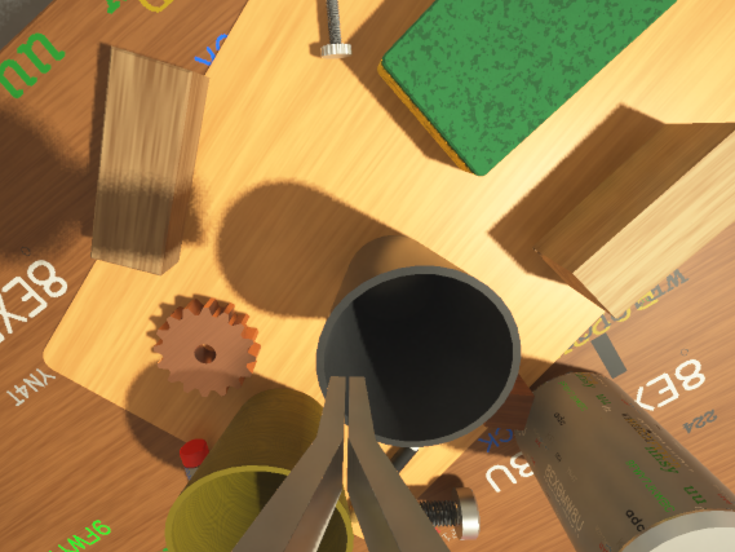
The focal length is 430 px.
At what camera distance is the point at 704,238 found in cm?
19.8

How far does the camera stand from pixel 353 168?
225 mm

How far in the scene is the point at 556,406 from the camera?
0.821 feet

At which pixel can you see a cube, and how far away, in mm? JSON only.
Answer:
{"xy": [513, 409], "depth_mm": 250}

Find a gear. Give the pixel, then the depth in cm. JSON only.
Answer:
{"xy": [202, 360], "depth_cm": 24.4}

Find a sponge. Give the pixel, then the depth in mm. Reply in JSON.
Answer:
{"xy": [516, 51], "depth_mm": 182}

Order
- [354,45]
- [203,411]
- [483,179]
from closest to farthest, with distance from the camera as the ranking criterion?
[354,45] < [483,179] < [203,411]

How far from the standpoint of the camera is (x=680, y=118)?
0.740 ft

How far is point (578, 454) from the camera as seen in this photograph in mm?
219

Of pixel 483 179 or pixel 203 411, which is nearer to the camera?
pixel 483 179

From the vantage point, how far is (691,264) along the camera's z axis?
254mm

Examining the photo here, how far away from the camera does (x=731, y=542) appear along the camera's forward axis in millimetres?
173

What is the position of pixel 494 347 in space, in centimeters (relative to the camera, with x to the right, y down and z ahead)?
(5.1, 2.9, 17.4)

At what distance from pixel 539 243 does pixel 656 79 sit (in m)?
0.096

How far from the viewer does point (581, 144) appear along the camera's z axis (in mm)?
227

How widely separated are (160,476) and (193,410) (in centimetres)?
6.0

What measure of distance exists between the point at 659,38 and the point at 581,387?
186 mm

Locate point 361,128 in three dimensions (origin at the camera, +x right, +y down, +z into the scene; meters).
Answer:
(-0.004, -0.075, 0.219)

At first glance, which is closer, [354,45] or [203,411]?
[354,45]

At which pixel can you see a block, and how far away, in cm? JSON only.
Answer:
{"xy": [146, 162], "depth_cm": 19.3}

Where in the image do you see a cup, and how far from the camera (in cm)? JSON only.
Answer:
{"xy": [419, 343], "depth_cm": 22.6}

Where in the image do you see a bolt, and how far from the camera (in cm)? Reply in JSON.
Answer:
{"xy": [335, 32], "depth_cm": 19.6}
